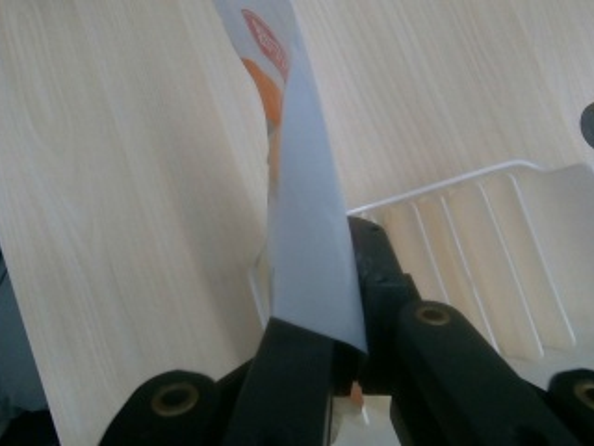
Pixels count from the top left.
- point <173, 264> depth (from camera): 31.7 cm
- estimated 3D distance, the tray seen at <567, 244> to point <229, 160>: 25.8 cm
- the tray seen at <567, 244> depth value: 27.4 cm
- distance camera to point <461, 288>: 28.7 cm
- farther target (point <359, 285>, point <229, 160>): Point <229, 160>
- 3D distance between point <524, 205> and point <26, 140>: 38.3 cm
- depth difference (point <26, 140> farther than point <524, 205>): 4.3 cm
